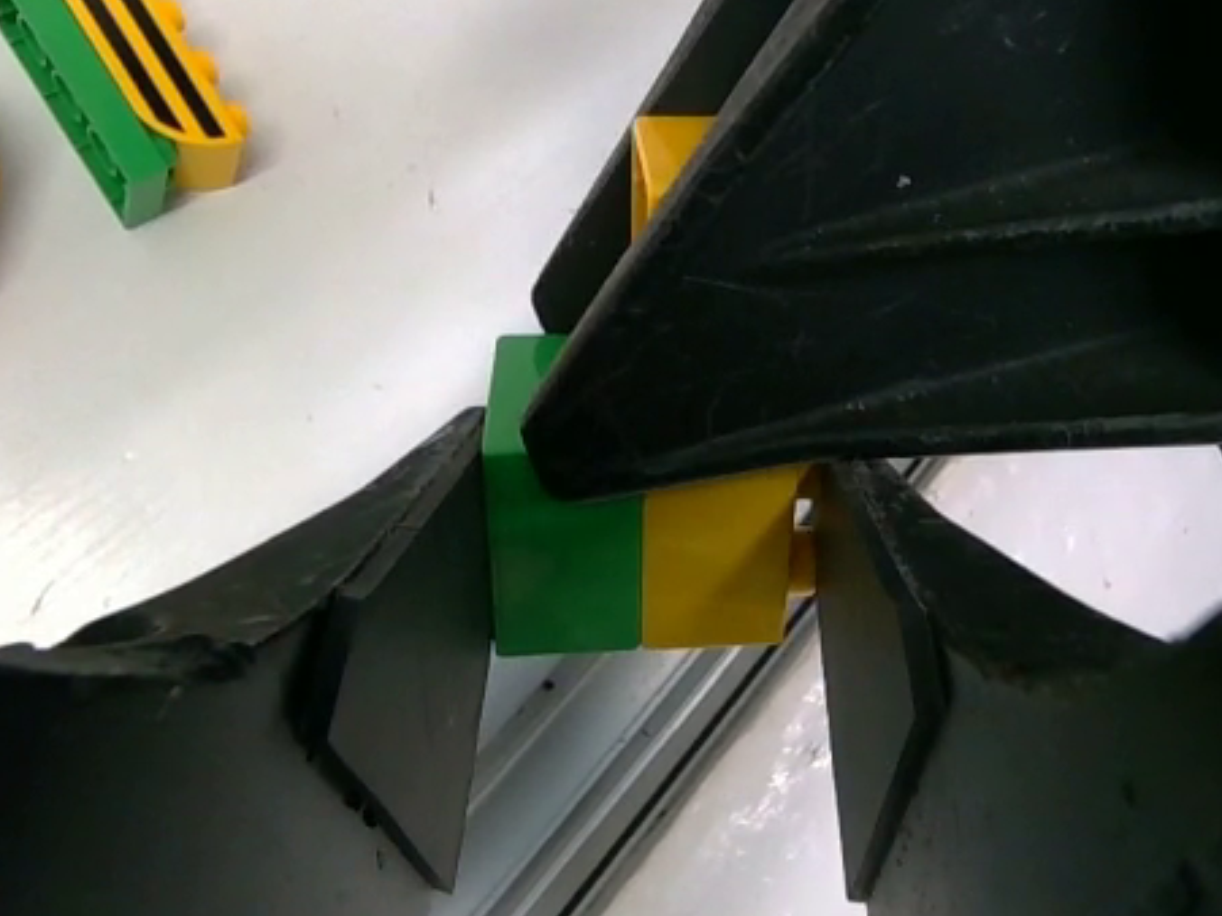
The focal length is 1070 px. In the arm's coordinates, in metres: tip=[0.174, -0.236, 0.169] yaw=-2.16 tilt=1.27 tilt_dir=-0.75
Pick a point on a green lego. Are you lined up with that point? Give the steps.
Green lego: pixel (125, 155)
Where the gripper would land, going straight down: (658, 445)
Error right in the picture ≈ -0.082 m
Error up in the picture ≈ 0.085 m
Picture right, in the arm's axes = (cos(yaw), sin(yaw)) = (cos(-2.16), sin(-2.16)) = (-0.556, -0.831)
Picture up, in the arm's axes = (-sin(yaw), cos(yaw)) = (0.831, -0.556)
Move = error right * picture right + error up * picture up = -0.082 * (-0.556, -0.831) + 0.085 * (0.831, -0.556) = (0.116, 0.021) m
Target = tip + move = (0.174, -0.236) + (0.116, 0.021) = (0.290, -0.215) m
Distance to move = sqrt(0.116^2 + 0.021^2) = 0.118 m
Lined up (within 0.02 m)? 0.118 >= 0.02, so no
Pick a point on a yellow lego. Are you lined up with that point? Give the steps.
Yellow lego: pixel (134, 25)
Where the gripper would land, going straight down: (658, 445)
Error right in the picture ≈ -0.085 m
Error up in the picture ≈ 0.119 m
Picture right, in the arm's axes = (cos(yaw), sin(yaw)) = (cos(-2.16), sin(-2.16)) = (-0.556, -0.831)
Picture up, in the arm's axes = (-sin(yaw), cos(yaw)) = (0.831, -0.556)
Move = error right * picture right + error up * picture up = -0.085 * (-0.556, -0.831) + 0.119 * (0.831, -0.556) = (0.146, 0.004) m
Target = tip + move = (0.174, -0.236) + (0.146, 0.004) = (0.320, -0.232) m
Distance to move = sqrt(0.146^2 + 0.004^2) = 0.146 m
Lined up (within 0.02 m)? 0.146 >= 0.02, so no
